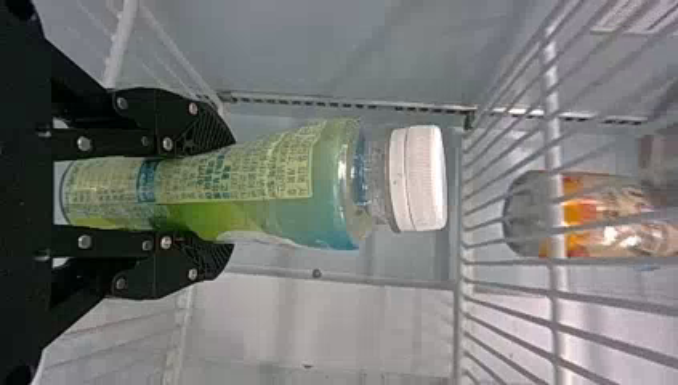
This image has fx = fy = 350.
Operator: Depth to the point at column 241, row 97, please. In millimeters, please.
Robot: 387 millimeters
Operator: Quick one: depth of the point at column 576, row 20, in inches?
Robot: 8.3 inches
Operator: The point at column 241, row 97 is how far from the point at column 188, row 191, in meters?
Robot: 0.266 meters
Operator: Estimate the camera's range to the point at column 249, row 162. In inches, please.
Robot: 5.6 inches
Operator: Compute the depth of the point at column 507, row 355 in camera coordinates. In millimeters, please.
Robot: 334 millimeters
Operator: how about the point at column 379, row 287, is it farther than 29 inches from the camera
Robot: No
